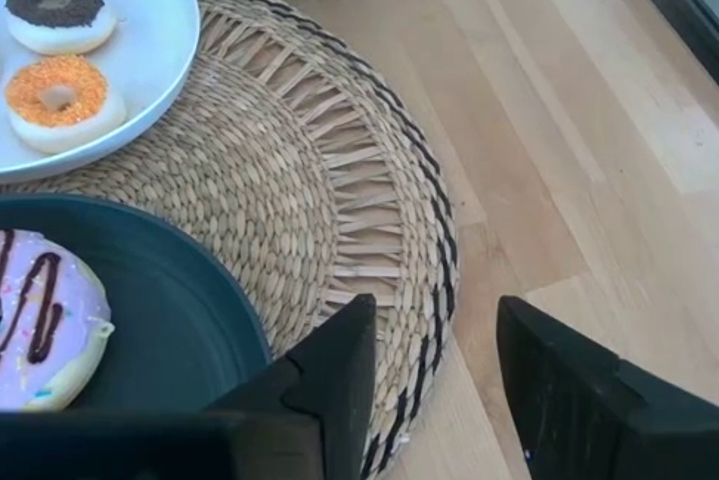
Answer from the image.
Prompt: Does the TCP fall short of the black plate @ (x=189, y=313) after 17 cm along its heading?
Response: No.

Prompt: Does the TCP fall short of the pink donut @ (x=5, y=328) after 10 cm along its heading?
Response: No.

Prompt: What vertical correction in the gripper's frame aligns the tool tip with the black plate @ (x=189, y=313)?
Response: 4.7 cm down.

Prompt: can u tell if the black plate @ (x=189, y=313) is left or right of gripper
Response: Left.

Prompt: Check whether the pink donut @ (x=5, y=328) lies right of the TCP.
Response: No.

